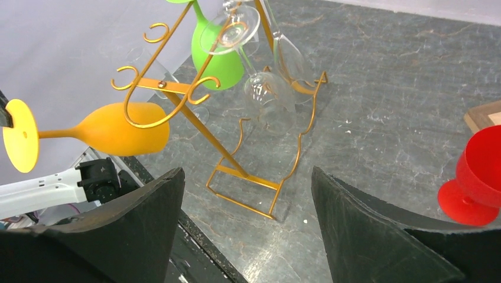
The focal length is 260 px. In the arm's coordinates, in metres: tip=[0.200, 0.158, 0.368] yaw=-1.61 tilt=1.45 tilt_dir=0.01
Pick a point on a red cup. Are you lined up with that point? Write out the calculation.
Red cup: pixel (470, 193)
Where the gripper would land if it went straight down: (325, 255)
Offset right in the picture ≈ 0.190 m
Offset up in the picture ≈ 0.043 m
Picture right, in the arm's axes = (cos(yaw), sin(yaw)) = (cos(-1.61), sin(-1.61)) = (-0.039, -0.999)
Picture up, in the arm's axes = (-sin(yaw), cos(yaw)) = (0.999, -0.039)
Move = offset right × picture right + offset up × picture up = 0.190 × (-0.039, -0.999) + 0.043 × (0.999, -0.039) = (0.036, -0.191) m
New position = tip + move = (0.200, 0.158) + (0.036, -0.191) = (0.236, -0.033) m
Distance to move = √(0.036² + (-0.191)²) = 0.194 m
Lined up (within 0.02 m)? 0.194 ≥ 0.02, so no
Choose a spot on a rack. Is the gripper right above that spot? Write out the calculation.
Rack: pixel (172, 88)
Where the gripper would land if it went straight down: (325, 255)
Offset right in the picture ≈ -0.095 m
Offset up in the picture ≈ 0.121 m
Picture right, in the arm's axes = (cos(yaw), sin(yaw)) = (cos(-1.61), sin(-1.61)) = (-0.039, -0.999)
Picture up, in the arm's axes = (-sin(yaw), cos(yaw)) = (0.999, -0.039)
Move = offset right × picture right + offset up × picture up = -0.095 × (-0.039, -0.999) + 0.121 × (0.999, -0.039) = (0.125, 0.090) m
New position = tip + move = (0.200, 0.158) + (0.125, 0.090) = (0.325, 0.248) m
Distance to move = √(0.125² + 0.090²) = 0.154 m
Lined up (within 0.02 m)? 0.154 ≥ 0.02, so no
